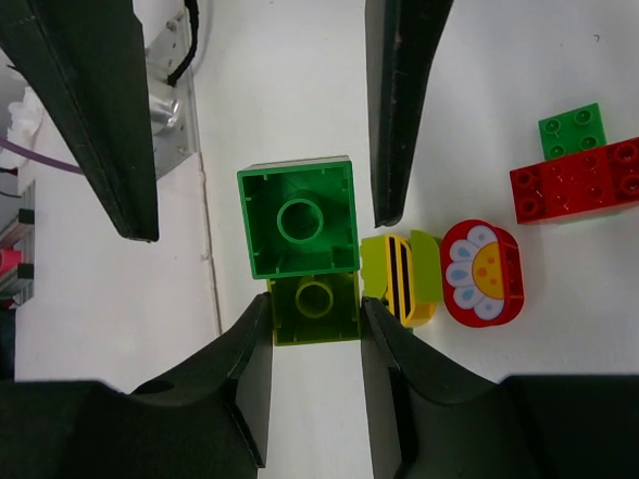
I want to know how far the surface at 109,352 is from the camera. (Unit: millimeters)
570 mm.
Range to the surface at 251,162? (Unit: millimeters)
434 mm.
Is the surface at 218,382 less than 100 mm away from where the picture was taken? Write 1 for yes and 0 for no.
1
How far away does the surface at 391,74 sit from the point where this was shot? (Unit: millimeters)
87 mm.
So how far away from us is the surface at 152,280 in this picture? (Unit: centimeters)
51.9 cm.
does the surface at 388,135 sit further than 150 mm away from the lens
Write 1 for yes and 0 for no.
0
